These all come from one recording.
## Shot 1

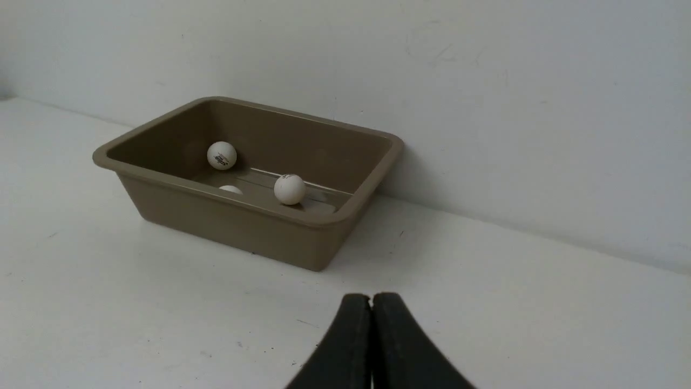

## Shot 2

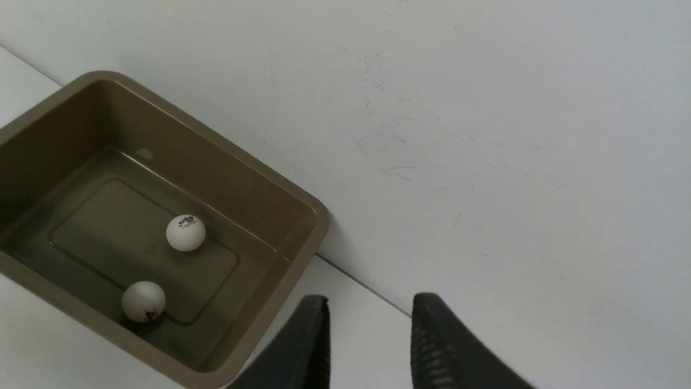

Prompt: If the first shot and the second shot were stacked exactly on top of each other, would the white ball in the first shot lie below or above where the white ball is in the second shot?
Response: Above.

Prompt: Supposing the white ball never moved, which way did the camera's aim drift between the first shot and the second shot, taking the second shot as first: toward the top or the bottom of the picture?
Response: The bottom.

